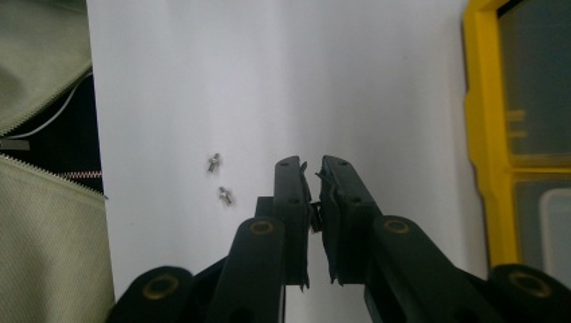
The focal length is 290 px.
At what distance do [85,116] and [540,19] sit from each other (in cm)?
35.6

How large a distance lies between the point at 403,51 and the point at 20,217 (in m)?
0.332

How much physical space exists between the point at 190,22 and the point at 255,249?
21.9 centimetres

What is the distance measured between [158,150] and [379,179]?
0.579 ft

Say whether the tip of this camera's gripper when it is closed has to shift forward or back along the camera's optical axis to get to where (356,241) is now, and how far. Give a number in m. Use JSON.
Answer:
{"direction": "back", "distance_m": 0.031}

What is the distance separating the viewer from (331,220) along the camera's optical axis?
89mm

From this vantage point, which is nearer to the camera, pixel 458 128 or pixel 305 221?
pixel 305 221

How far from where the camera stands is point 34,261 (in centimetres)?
23.1

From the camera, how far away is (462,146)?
24.1 centimetres

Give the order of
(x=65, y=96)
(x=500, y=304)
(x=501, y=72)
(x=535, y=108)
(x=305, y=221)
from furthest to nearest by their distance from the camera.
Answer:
(x=65, y=96)
(x=501, y=72)
(x=535, y=108)
(x=305, y=221)
(x=500, y=304)

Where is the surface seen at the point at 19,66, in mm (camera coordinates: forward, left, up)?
(261, 238, 85)

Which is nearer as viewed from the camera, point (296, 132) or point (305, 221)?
point (305, 221)

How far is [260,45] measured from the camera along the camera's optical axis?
0.764 feet

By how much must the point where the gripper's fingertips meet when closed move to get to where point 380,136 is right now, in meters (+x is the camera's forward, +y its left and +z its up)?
(0.125, -0.069, 0.027)

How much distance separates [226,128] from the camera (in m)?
0.230

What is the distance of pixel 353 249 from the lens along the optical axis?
8.2 centimetres

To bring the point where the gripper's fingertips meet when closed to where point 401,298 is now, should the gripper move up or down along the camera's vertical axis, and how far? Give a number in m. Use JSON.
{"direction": "down", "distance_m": 0.021}

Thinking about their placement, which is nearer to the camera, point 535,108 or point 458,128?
point 535,108

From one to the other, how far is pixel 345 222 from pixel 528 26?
0.710 feet

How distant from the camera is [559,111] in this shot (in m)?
0.181

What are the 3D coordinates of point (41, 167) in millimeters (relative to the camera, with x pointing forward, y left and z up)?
(238, 200, -5)

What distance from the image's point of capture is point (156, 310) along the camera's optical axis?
5.2 centimetres

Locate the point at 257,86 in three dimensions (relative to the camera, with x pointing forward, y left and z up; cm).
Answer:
(23.2, 2.2, 5.9)

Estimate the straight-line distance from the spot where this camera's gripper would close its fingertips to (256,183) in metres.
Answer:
0.123

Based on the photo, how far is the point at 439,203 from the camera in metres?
0.239

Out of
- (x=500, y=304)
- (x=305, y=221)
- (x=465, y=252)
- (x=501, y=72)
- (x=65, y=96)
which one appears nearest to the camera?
(x=500, y=304)

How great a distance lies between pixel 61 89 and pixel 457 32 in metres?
0.342
